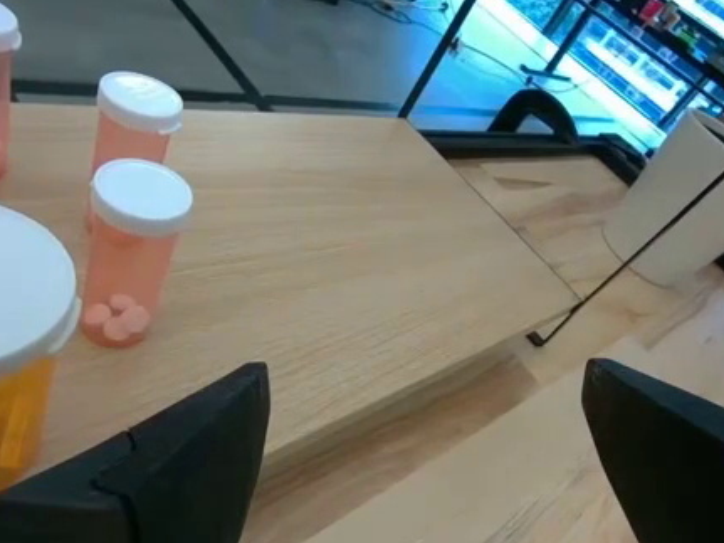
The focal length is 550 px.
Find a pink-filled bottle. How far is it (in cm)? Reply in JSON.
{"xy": [141, 194], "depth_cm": 14.9}
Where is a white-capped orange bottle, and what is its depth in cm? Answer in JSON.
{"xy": [141, 106], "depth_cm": 17.5}
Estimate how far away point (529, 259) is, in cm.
36.9
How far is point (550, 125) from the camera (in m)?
0.69
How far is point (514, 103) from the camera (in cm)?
70.1
